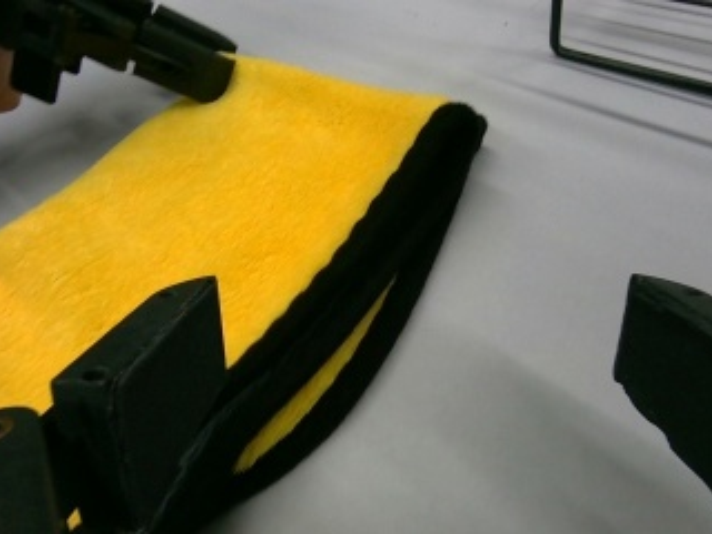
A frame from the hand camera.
How far does the camera sit from the spot at (147, 232)?
=> Looks like 7.3 inches.
What's the z-distance of the spot at (228, 403) from the camera?
=> About 5.2 inches.
between the spot at (615, 417) and the spot at (446, 165) which is further from camera
=> The spot at (446, 165) sits farther back.
What's the as-the-crow-flies distance from the spot at (288, 334) to the spot at (147, 232)?
=> 3.2 inches
